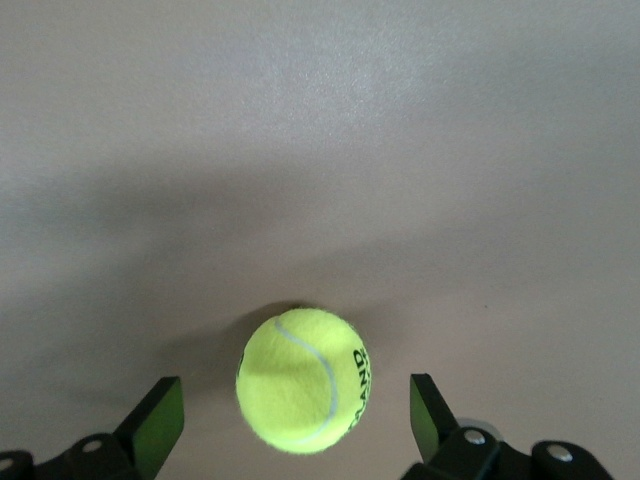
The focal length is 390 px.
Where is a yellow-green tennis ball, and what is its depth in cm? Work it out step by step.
Location: (303, 380)
Edges: (281, 449), (327, 312)
Apparent size = sqrt((327 - 281)**2 + (449 - 312)**2) = 145 px
Real size ~ 6.4 cm
Distance from the camera = focal length * real size / apparent size = 390 * 6.4 / 145 = 17.2 cm
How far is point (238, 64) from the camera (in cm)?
18.1
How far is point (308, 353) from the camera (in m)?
0.171
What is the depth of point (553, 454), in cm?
9.4
